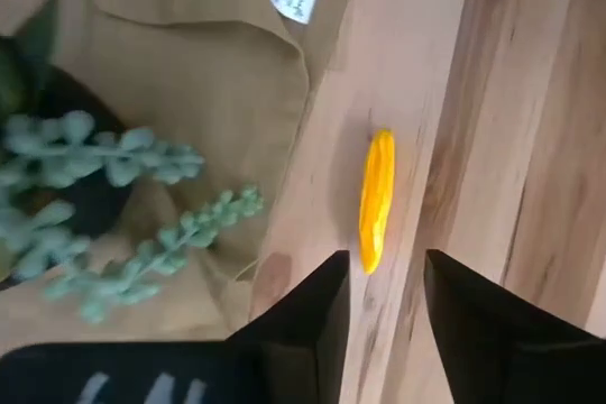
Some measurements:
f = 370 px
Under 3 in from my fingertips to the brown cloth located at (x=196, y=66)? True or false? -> false
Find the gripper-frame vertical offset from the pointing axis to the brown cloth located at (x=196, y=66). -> up: 2.2 in
